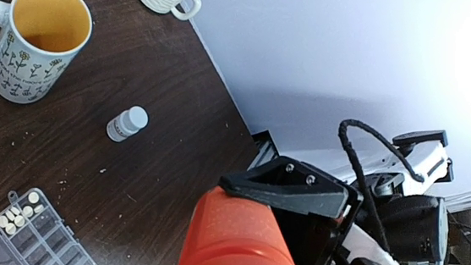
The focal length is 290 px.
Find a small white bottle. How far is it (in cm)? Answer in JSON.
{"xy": [131, 120], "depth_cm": 33.4}
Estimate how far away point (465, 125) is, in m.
0.492
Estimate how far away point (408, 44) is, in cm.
47.1
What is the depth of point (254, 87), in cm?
66.3
